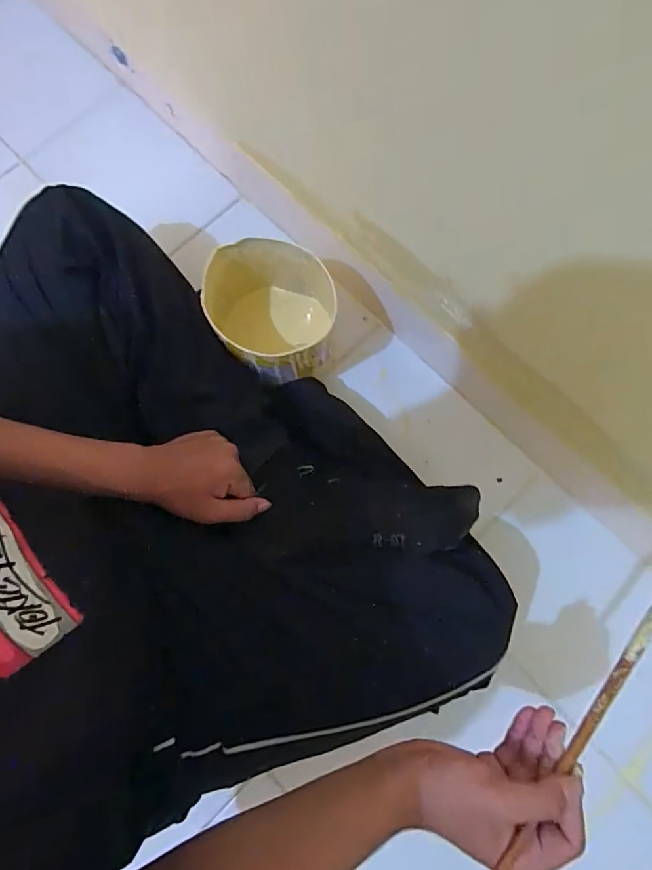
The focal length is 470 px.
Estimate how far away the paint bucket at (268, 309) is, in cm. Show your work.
Opposite edges: (274, 239), (274, 381)
True span ≈ 18.2 cm
Span in the image = 381 − 239 = 142 px
Distance = focal length × true span / span in the image = 470 × 18.2 / 142 = 60.2 cm
